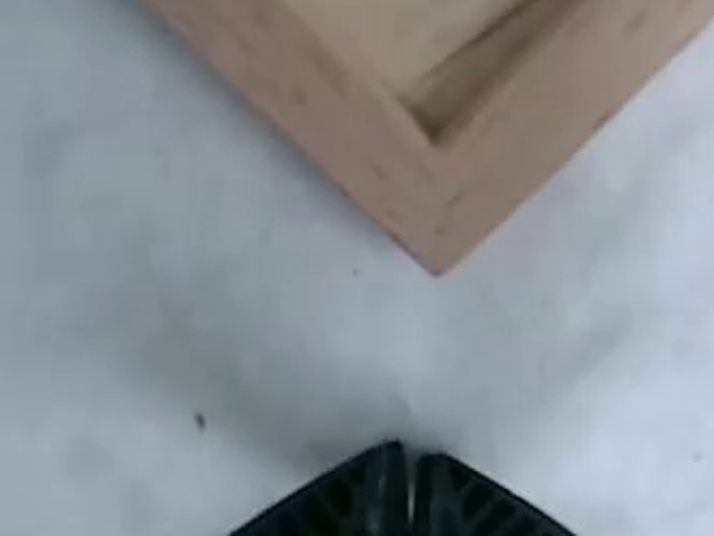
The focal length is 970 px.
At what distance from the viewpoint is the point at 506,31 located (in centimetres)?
9.6

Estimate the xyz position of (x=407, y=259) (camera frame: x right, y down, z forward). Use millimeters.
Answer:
(6, -1, 106)

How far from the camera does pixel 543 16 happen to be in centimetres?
9.3

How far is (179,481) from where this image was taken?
11.8 centimetres

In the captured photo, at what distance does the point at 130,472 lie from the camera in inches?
4.68

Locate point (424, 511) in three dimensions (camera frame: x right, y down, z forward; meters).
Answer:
(0.008, 0.028, 0.109)

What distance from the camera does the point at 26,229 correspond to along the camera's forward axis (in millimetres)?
110

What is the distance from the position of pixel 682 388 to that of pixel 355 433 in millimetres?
38

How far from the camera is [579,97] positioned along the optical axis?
90 millimetres

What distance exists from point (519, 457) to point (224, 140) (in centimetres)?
4.9

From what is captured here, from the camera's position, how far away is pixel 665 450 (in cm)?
11.0

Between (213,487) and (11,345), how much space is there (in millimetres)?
28

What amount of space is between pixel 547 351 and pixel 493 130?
29mm

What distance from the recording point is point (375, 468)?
0.110 metres

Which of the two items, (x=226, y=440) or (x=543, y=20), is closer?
(x=543, y=20)

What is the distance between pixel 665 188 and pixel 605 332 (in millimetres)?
17

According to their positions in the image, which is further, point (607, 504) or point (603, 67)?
point (607, 504)

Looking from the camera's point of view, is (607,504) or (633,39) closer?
(633,39)

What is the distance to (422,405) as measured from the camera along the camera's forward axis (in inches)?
4.40

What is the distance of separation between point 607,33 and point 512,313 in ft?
0.108

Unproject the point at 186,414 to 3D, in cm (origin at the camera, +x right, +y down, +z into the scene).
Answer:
(-2.0, 1.7, 11.5)
